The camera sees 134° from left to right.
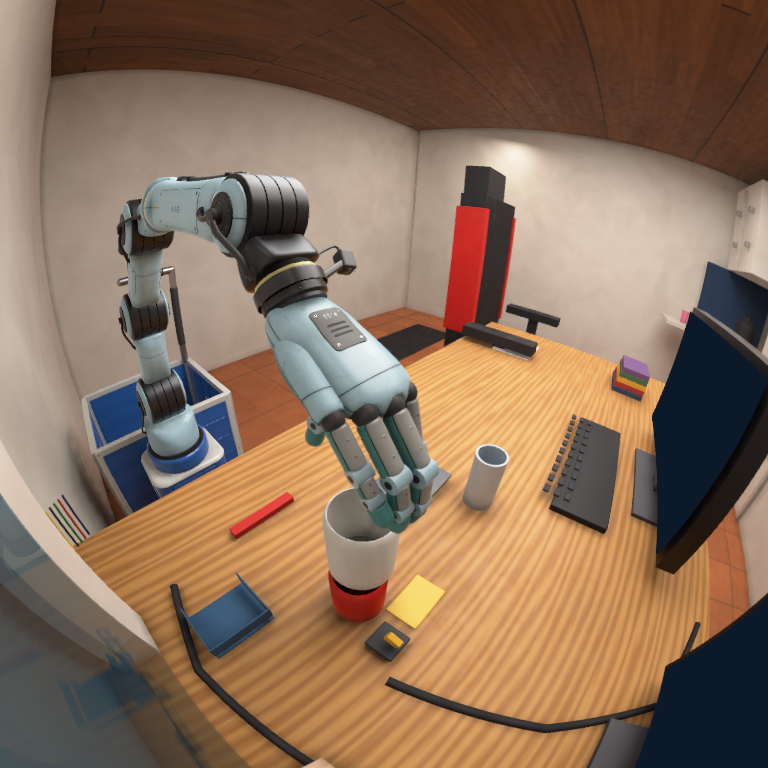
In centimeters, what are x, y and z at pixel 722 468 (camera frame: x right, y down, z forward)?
(54.9, 13.7, 31.6)

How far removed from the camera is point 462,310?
1.648 metres

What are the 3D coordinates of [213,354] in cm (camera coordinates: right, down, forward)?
(-152.3, -26.4, 266.1)

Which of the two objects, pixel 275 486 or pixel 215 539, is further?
pixel 275 486

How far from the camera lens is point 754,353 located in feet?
0.979

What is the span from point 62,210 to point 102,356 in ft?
3.718

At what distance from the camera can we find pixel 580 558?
20.27 inches

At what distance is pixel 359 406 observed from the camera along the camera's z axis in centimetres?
22.3

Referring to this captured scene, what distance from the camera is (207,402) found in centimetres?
104.0

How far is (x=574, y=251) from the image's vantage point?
9.884ft

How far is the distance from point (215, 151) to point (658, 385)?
3.370 meters

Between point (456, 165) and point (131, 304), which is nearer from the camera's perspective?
point (131, 304)

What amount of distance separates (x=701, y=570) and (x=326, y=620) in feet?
2.708

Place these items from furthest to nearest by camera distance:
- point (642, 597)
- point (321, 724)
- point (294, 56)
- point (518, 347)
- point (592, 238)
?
point (592, 238) → point (294, 56) → point (518, 347) → point (642, 597) → point (321, 724)

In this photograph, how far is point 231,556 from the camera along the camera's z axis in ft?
1.636

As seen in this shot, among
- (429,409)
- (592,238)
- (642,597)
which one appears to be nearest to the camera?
(642,597)

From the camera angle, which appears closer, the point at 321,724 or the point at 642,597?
the point at 321,724

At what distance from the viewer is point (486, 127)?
9.755 feet

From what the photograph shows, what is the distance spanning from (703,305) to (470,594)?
3.746m

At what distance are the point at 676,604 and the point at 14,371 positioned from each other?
1632mm

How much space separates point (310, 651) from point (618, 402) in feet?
4.323

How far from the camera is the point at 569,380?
1233mm

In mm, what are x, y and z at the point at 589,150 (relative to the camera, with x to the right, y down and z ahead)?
(2211, -2512, 2413)
